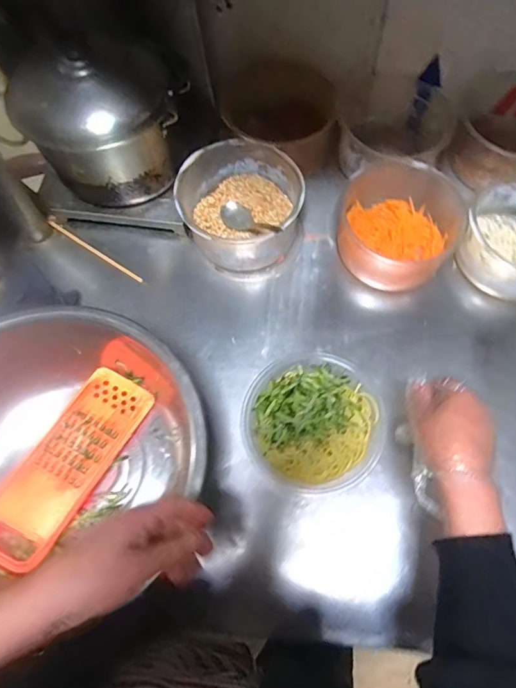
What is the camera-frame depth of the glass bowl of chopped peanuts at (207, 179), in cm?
64.2
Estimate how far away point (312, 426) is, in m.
0.488
